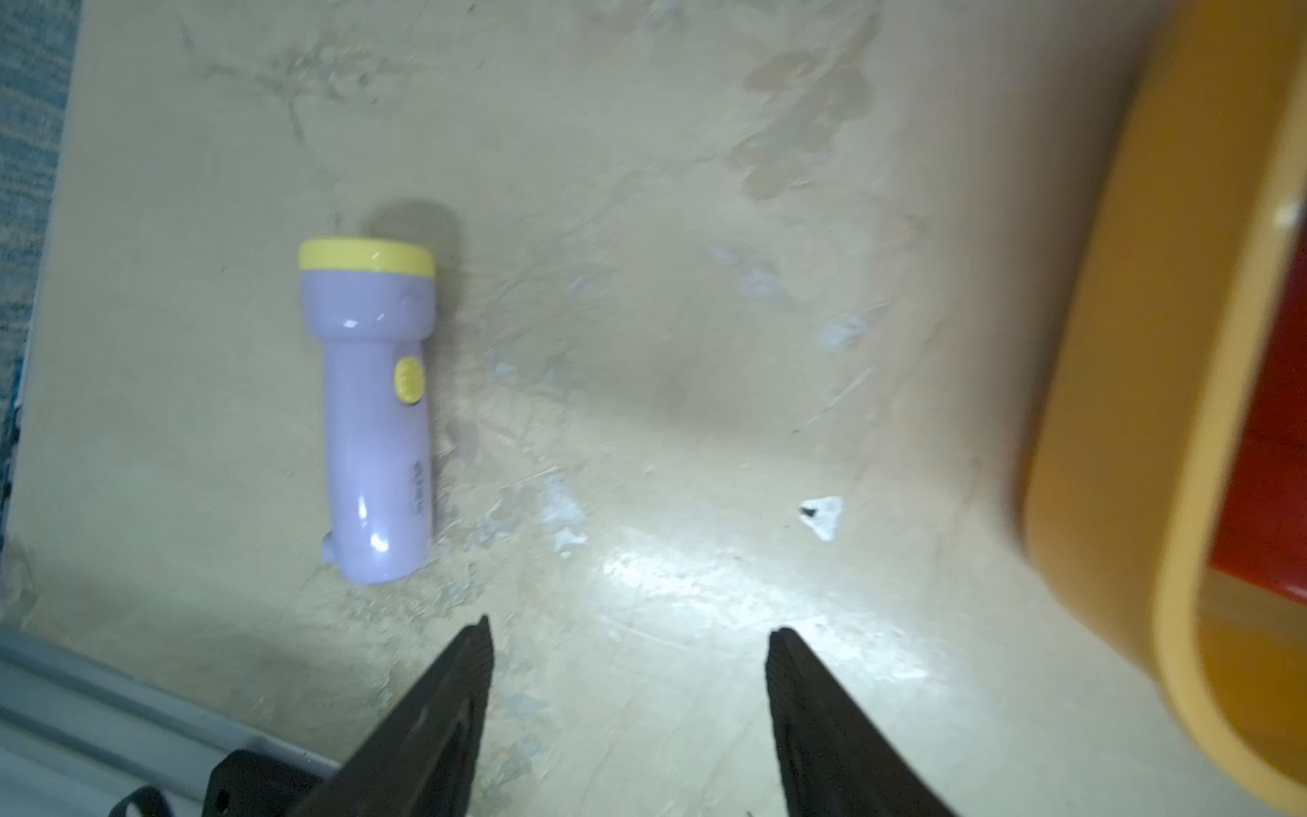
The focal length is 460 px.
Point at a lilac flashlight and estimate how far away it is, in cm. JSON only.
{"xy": [365, 279], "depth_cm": 15.6}
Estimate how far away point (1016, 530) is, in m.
0.180
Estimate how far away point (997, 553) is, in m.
0.181
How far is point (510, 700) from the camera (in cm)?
20.5
